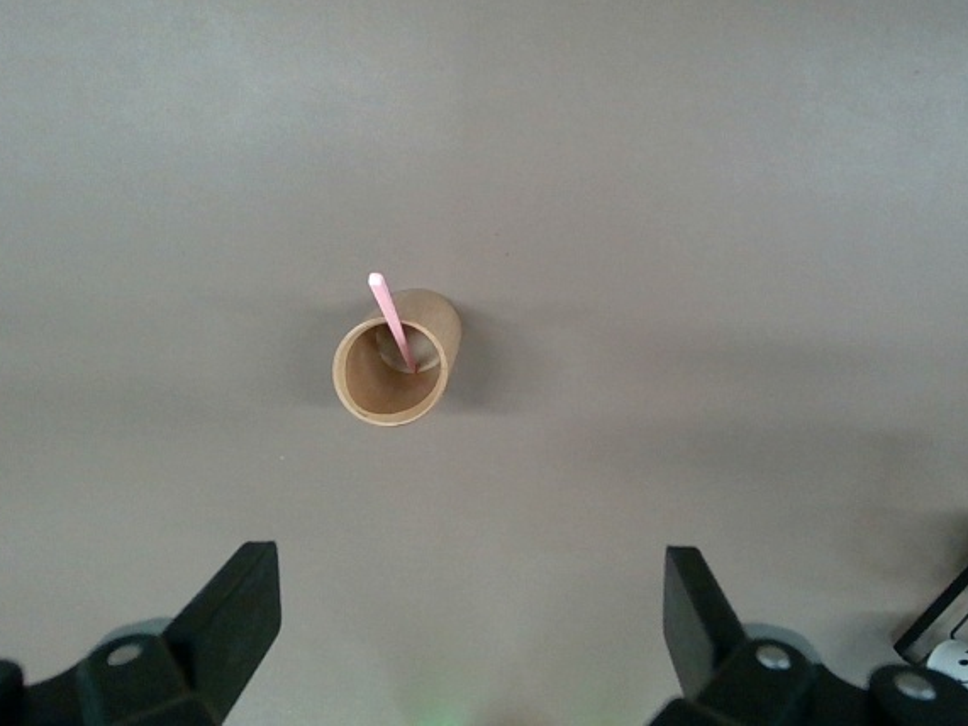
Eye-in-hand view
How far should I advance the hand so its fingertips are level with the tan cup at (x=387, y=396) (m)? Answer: 0.346 m.
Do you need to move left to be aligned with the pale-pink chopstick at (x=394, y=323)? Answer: Yes.
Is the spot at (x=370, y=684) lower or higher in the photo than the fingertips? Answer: Lower.
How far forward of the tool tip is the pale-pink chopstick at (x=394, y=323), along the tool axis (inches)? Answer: 11.0 in.
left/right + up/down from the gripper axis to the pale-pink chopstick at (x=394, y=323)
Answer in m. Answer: Left 0.071 m and up 0.027 m.
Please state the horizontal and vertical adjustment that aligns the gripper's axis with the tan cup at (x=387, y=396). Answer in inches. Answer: Left 3.6 in and down 1.5 in.
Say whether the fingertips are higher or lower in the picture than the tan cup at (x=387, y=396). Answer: Lower.
